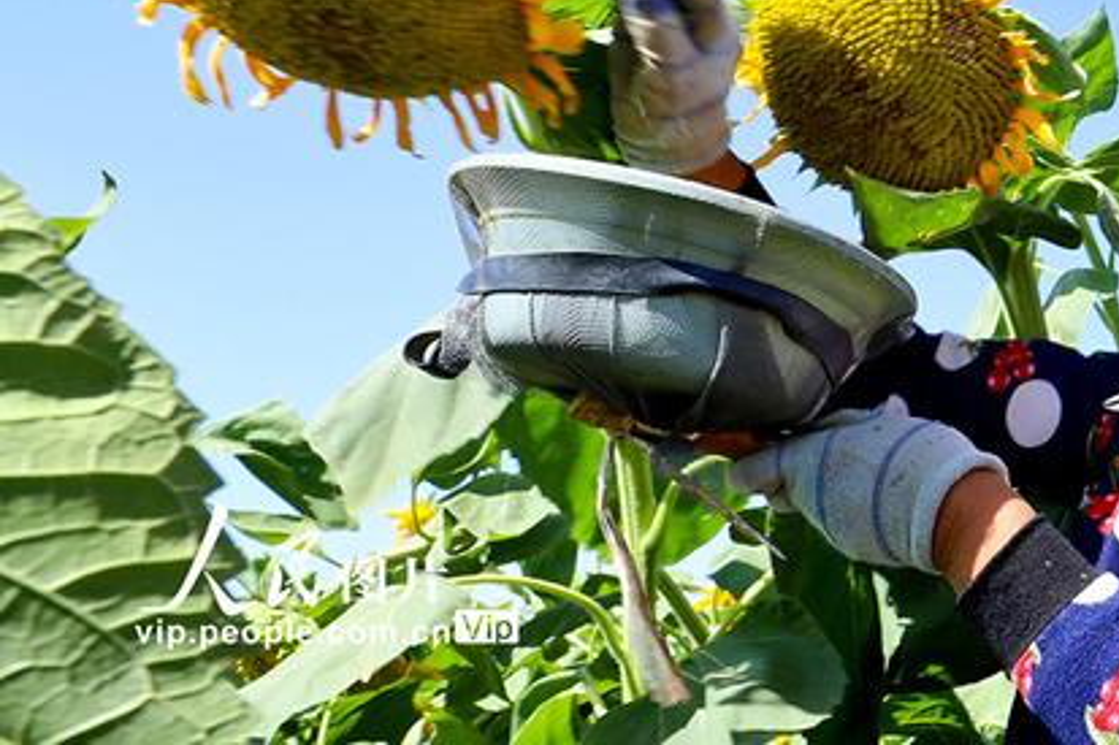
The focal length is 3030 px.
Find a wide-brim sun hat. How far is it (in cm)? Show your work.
Location: (657, 296)
Opposite edges: (467, 253), (895, 339)
Apparent size = √((895 - 467)² + (339 - 253)²) = 437 px
Physical size ≈ 27.5 cm
Depth = focal length · physical size / apparent size = 3030 · 27.5 / 437 = 190.7 cm
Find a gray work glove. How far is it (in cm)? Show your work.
Location: (868, 480)
Opposite edges: (730, 475), (1003, 475)
Apparent size = 1003 - 730 = 273 px
Physical size ≈ 18.3 cm
Depth = focal length · physical size / apparent size = 3030 · 18.3 / 273 = 203.1 cm
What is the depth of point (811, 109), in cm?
217.2
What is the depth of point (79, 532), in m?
0.976
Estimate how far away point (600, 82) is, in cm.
210.1
